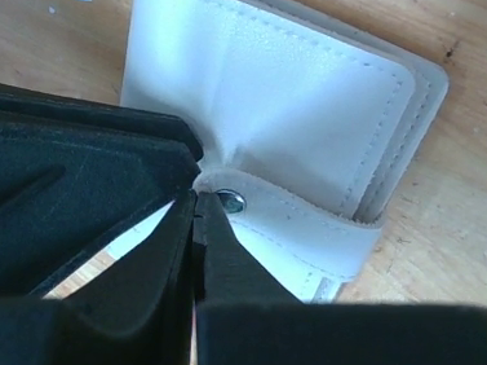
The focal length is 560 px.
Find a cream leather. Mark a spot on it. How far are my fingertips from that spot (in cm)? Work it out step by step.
Where the fingertips would meet: pixel (199, 206), depth ≈ 14.9 cm
Cream leather: pixel (305, 100), depth ≈ 13.6 cm
Ahead = object depth − fingertip depth = 13.6 − 14.9 = -1.3 cm
Right of the fingertips ≈ 2.6 cm
Down from the fingertips ≈ -2.7 cm
Distance = √(ahead² + right² + down²) = √((-1.3)² + 2.6² + (-2.7)²) = 4.0 cm
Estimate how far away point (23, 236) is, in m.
0.14
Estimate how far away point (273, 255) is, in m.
0.15
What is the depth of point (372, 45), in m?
0.13
